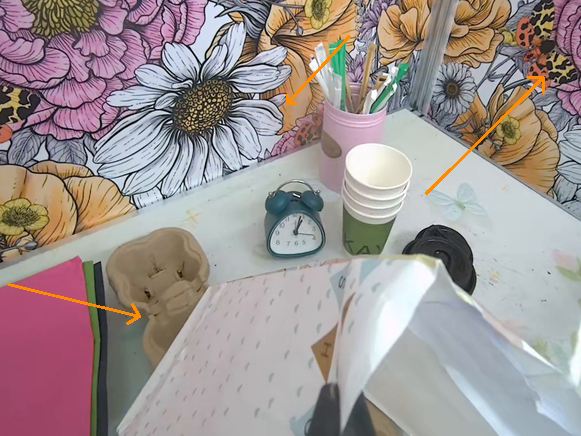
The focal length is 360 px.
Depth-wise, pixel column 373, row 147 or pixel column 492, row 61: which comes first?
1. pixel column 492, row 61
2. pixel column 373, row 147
2
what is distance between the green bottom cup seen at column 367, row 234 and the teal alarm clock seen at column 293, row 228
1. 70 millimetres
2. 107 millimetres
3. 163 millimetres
2
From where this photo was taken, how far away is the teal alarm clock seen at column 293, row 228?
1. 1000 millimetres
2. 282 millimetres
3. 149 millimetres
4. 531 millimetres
4
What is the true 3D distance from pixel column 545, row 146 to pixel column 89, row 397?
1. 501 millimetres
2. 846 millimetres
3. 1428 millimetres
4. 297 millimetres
2
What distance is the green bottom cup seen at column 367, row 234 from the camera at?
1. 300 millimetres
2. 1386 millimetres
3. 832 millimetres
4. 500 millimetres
4
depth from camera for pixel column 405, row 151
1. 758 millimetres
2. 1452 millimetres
1
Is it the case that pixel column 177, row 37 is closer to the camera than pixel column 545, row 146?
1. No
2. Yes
2
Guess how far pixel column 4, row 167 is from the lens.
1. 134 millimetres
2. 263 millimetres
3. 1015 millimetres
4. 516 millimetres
4
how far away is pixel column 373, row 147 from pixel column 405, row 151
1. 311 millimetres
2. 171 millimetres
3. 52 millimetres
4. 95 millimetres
1
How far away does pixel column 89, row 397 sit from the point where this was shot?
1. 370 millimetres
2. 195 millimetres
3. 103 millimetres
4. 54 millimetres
1
